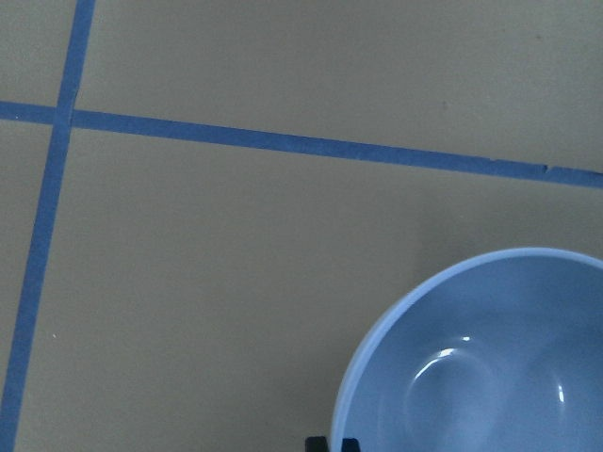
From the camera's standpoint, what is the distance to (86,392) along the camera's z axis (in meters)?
0.22

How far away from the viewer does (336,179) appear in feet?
0.77

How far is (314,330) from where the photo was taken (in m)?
0.23

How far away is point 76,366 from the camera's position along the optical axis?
0.712 ft

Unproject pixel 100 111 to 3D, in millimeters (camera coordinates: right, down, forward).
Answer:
(-107, -62, 233)

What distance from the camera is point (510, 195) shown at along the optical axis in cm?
24.0

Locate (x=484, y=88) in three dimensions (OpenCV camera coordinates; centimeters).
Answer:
(10.3, -7.9, 24.7)

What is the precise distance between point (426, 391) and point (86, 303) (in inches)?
6.84

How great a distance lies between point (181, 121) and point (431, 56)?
0.14 metres

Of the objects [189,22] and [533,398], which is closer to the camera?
[533,398]

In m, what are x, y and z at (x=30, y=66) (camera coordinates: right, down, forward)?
(-0.146, -0.087, 0.234)

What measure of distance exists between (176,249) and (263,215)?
1.89 inches

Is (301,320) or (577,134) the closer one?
(301,320)

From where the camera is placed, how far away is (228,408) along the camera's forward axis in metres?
0.22

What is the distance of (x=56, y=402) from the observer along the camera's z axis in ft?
0.70

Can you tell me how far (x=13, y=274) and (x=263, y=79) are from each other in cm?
16.4

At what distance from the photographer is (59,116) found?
0.23 m

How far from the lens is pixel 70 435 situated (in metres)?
0.21

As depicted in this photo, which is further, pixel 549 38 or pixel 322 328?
pixel 549 38

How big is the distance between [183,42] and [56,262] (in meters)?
0.13

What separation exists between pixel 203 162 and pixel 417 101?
0.12 metres
